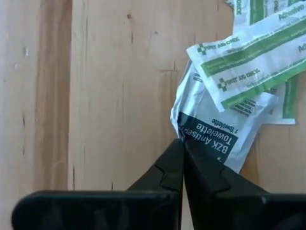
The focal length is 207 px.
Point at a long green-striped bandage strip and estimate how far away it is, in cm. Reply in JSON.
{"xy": [273, 52], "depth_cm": 9.1}
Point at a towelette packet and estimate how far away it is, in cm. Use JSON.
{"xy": [216, 130], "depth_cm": 9.4}
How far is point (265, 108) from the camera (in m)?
0.093
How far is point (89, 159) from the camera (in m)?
0.095
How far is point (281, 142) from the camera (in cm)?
9.6
